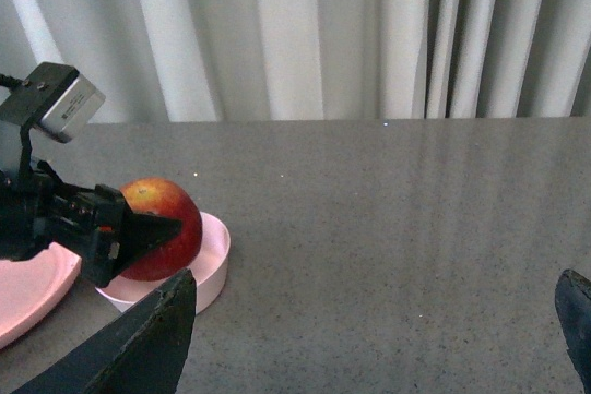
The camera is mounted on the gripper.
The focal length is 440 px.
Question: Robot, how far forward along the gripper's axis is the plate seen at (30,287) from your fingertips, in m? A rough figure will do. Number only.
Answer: 0.23

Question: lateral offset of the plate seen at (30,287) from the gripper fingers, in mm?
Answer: left by 302

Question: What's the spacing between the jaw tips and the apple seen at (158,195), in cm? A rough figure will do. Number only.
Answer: 30

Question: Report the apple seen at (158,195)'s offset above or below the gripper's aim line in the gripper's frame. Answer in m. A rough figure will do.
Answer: down by 0.12

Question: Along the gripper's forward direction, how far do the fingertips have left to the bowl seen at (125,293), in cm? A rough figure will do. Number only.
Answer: 21

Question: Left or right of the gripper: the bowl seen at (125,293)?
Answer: left

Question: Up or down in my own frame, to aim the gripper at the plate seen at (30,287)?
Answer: down

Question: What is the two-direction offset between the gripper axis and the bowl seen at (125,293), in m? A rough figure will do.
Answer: left by 0.20, down by 0.21

